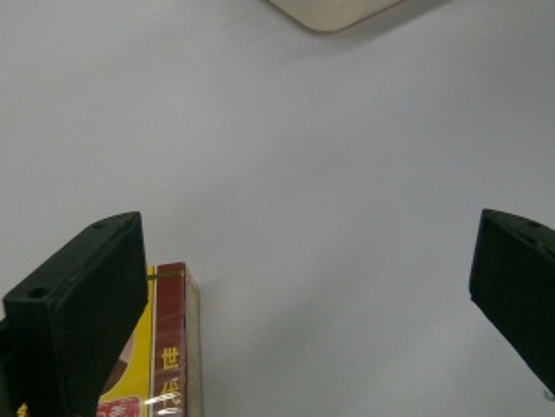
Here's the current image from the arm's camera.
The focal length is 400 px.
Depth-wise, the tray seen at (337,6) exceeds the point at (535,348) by 0.165 meters.
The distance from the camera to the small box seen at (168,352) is 0.128 meters.
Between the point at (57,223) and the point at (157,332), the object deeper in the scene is the point at (57,223).
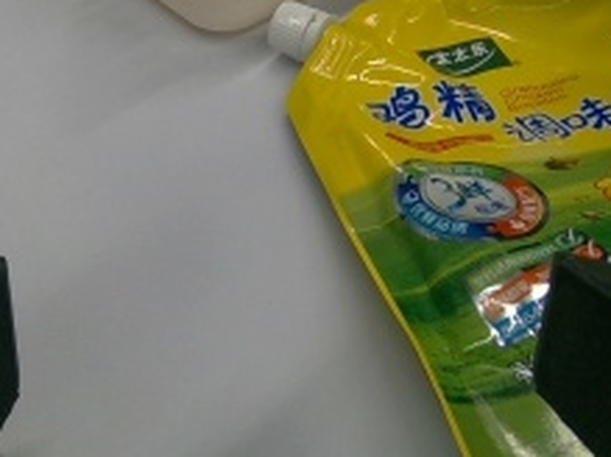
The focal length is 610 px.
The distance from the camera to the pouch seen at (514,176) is 0.189 meters.
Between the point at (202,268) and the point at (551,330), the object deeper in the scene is the point at (202,268).
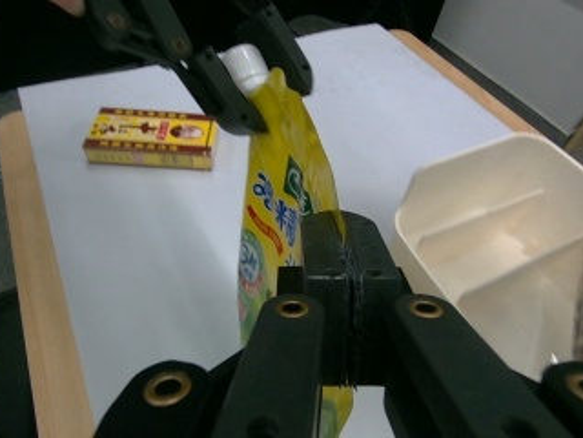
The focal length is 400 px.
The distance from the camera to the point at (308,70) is 0.181 meters.
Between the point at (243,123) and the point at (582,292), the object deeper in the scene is the point at (582,292).
